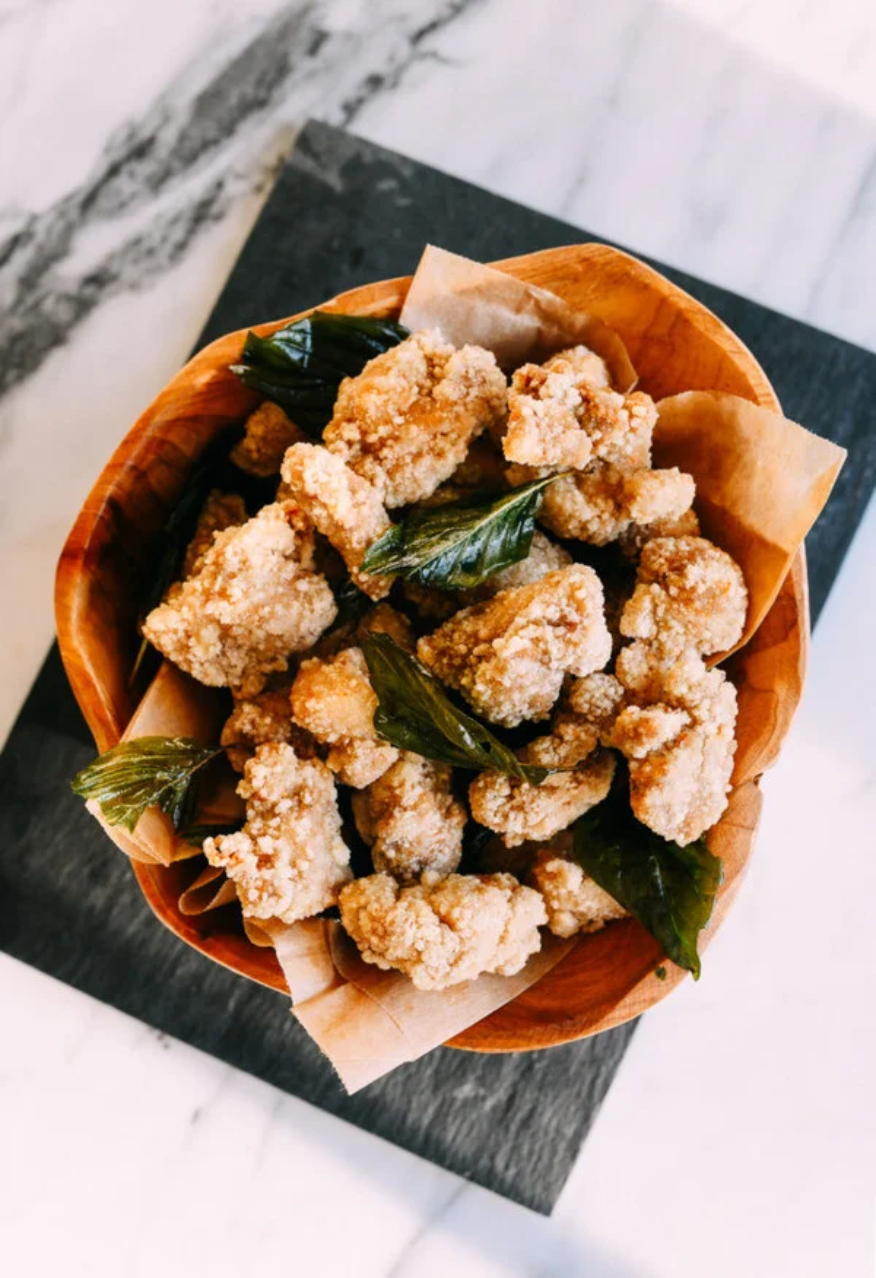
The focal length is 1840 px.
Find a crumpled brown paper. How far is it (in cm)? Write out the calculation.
Pixel: (736, 511)
Endpoints: (292, 1008), (684, 395)
Size in the image = sqrt((684 - 292)**2 + (1008 - 395)**2) = 728 px
Real size ~ 19.4 cm
Depth = focal length * real size / size in the image = 1840 * 19.4 / 728 = 49.0 cm
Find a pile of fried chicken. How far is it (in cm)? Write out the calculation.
Pixel: (466, 647)
Endpoints: (396, 969), (524, 367)
Size in the image = sqrt((524 - 396)**2 + (969 - 367)**2) = 615 px
Real size ~ 16.0 cm
Depth = focal length * real size / size in the image = 1840 * 16.0 / 615 = 47.9 cm
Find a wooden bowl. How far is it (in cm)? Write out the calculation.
Pixel: (225, 402)
Endpoints: (114, 454), (757, 782)
Size in the image = sqrt((757 - 114)**2 + (782 - 454)**2) = 722 px
Real size ~ 19.6 cm
Depth = focal length * real size / size in the image = 1840 * 19.6 / 722 = 50.0 cm
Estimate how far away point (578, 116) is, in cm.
62.3
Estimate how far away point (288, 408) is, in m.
0.50
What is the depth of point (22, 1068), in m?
0.61
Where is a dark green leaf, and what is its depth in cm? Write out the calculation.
Pixel: (650, 875)
Endpoints: (592, 811), (698, 977)
Size in the image = sqrt((698 - 592)**2 + (977 - 811)**2) = 197 px
Real size ~ 5.1 cm
Depth = focal length * real size / size in the image = 1840 * 5.1 / 197 = 47.6 cm
